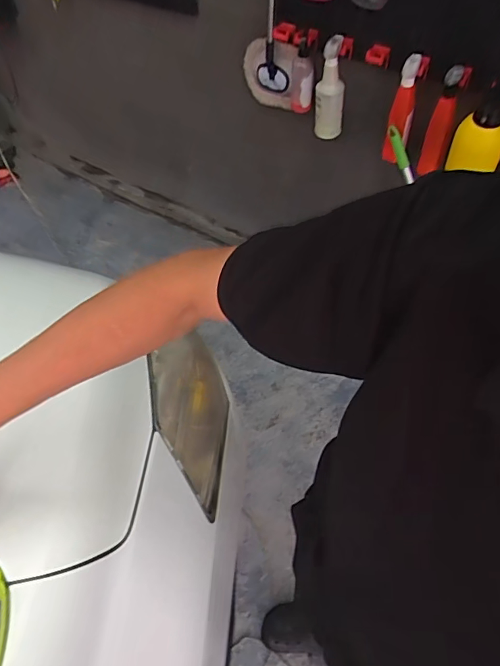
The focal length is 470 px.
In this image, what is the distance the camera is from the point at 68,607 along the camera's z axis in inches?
28.37

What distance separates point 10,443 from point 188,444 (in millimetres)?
277

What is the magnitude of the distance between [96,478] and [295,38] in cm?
142.5

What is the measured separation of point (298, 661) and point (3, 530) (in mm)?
1107

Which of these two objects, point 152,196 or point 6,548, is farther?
point 152,196

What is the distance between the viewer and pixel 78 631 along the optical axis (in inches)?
28.50

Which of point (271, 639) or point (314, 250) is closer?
point (314, 250)

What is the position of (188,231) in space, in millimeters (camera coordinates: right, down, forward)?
(-293, -482, 2224)

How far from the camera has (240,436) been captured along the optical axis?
165.1 cm

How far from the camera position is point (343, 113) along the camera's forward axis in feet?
4.832

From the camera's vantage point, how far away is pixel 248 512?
1503mm

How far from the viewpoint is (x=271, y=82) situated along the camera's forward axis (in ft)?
5.219

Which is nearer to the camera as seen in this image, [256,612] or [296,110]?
[256,612]

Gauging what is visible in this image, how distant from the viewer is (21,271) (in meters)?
1.139

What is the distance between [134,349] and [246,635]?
3.990 feet

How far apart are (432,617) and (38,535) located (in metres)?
0.419

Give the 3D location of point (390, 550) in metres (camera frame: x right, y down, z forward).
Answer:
(0.115, 0.178, 0.384)

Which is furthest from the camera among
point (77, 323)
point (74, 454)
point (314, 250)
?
point (74, 454)

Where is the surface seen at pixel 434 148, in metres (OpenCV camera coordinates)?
(0.508, -0.510, 1.296)

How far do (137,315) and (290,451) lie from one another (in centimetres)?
131.5

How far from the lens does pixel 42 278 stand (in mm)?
1147

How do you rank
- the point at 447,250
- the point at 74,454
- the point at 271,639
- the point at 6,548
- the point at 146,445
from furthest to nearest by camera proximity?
the point at 271,639, the point at 146,445, the point at 74,454, the point at 6,548, the point at 447,250

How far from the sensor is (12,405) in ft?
1.526
